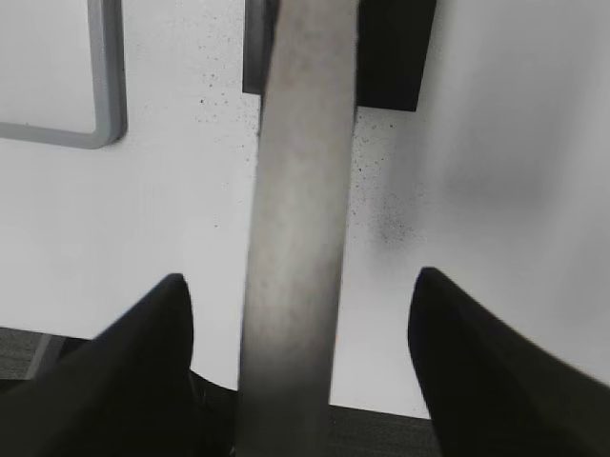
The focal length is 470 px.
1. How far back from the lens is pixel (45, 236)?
around 0.258 meters
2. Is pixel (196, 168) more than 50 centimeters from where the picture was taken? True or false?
false
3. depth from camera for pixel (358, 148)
around 0.221 meters
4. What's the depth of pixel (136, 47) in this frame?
around 0.210 meters
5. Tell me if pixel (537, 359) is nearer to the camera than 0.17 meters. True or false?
true
